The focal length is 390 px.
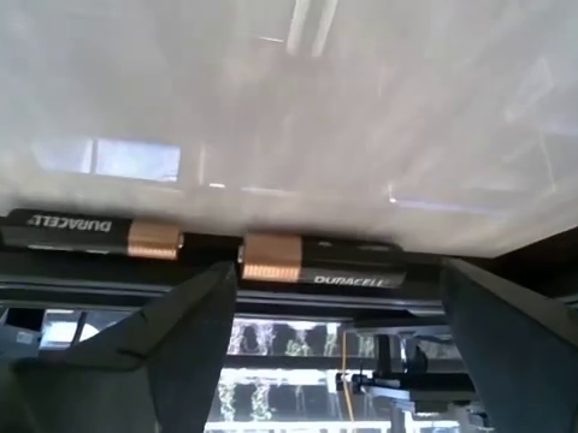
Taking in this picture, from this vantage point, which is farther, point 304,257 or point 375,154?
point 304,257

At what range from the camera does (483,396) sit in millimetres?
86

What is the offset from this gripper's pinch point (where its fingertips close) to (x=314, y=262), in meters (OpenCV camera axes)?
(-0.005, -0.006, 0.002)

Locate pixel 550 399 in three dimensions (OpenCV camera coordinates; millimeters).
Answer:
(45, 32, 66)

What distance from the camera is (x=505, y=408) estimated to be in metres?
0.079

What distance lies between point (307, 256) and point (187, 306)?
0.042 metres

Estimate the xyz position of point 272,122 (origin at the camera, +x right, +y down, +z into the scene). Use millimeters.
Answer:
(-3, -18, 76)

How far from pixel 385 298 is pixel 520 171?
5.8 cm

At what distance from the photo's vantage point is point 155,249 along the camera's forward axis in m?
0.108

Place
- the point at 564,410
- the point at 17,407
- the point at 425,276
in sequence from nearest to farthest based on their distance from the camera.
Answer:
the point at 17,407
the point at 564,410
the point at 425,276

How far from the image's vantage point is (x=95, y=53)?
0.202ft

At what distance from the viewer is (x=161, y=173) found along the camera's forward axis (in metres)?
0.095

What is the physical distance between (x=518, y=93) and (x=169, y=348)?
75 mm

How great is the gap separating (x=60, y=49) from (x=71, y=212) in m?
0.059

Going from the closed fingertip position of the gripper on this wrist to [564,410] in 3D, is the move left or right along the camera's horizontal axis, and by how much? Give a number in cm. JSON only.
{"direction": "right", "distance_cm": 3.3}

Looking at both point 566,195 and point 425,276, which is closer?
point 566,195

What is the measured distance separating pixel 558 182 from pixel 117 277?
119mm

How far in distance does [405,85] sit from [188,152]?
4.7 centimetres

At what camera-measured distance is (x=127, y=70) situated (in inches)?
2.54

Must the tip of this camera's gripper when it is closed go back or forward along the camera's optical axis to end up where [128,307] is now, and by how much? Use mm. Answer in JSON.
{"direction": "forward", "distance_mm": 23}

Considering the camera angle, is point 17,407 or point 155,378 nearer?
point 17,407

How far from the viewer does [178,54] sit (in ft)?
0.201

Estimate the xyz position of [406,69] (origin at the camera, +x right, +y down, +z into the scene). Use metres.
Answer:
(0.019, -0.024, 0.062)

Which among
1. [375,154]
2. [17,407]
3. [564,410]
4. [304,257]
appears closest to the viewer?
[17,407]

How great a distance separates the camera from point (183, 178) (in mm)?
96

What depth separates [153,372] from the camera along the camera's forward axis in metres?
0.064

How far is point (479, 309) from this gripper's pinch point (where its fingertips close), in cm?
3.7
